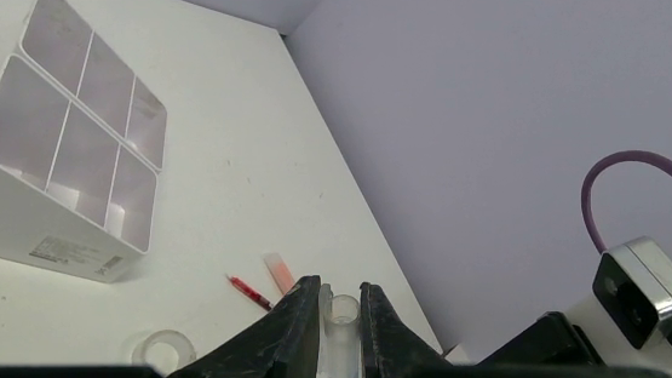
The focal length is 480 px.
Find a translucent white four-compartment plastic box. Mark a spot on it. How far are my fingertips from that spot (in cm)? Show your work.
Where the fingertips would meet: pixel (339, 291), depth ≈ 14.9 cm
Translucent white four-compartment plastic box: pixel (69, 149), depth ≈ 36.9 cm
Forward = object depth − fingertip depth = 36.9 − 14.9 = 22.0 cm
Right of the fingertips ≈ -22.0 cm
Down from the fingertips ≈ -8.6 cm
Total distance = √(forward² + right² + down²) = √(22.0² + (-22.0)² + (-8.6)²) = 32.3 cm
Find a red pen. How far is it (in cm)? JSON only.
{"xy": [235, 281], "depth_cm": 56.5}
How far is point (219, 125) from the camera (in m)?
0.674
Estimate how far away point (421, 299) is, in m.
0.905
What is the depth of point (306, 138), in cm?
83.1
